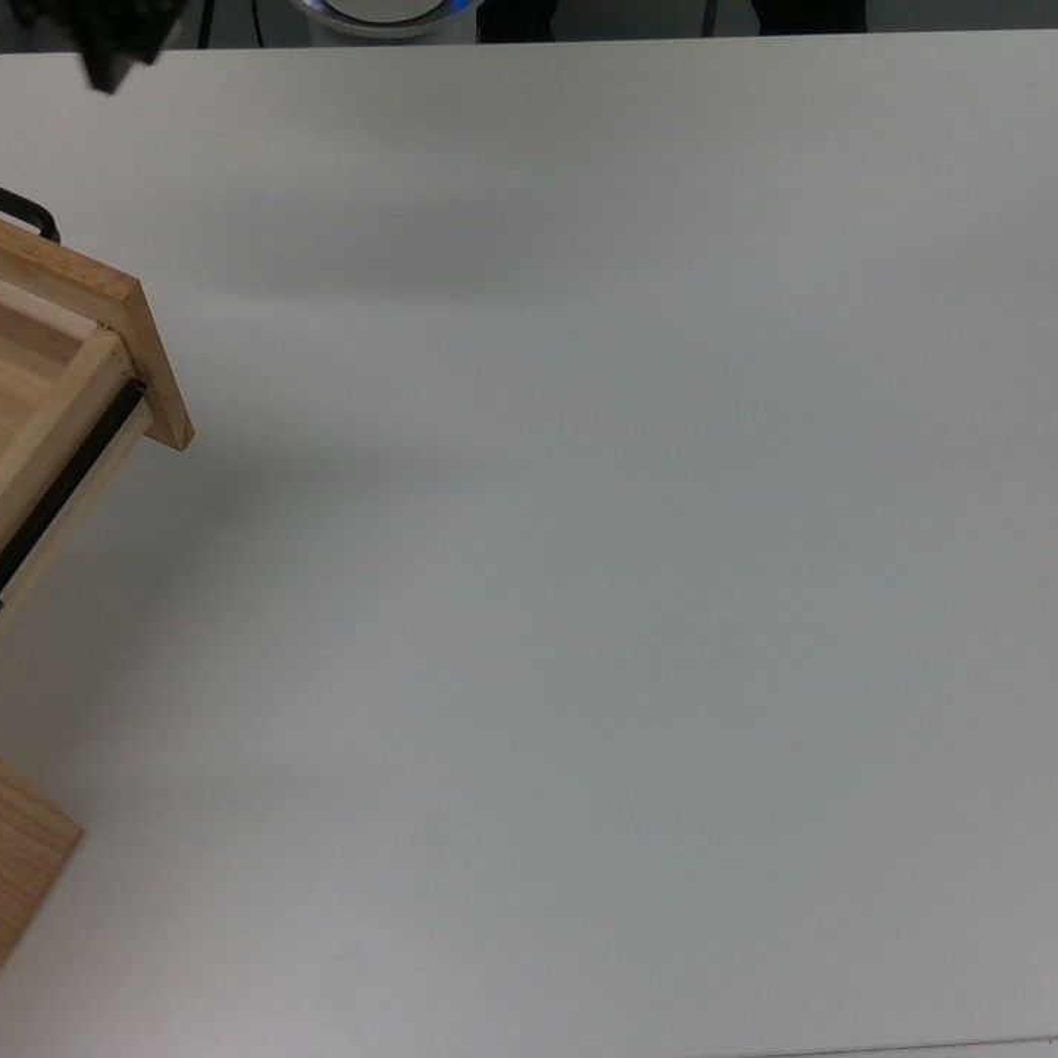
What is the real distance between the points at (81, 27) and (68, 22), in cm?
0.7
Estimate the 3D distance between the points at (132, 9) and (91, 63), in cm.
4.2
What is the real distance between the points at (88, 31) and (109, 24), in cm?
3.6
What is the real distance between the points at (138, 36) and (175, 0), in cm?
4.4
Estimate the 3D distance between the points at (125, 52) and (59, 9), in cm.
3.5
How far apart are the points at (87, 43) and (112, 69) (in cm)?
1.7
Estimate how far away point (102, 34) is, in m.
0.641
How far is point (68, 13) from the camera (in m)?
0.638
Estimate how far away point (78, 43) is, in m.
0.659
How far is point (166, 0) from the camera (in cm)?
59.7
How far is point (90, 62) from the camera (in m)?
0.670
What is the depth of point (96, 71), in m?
0.676
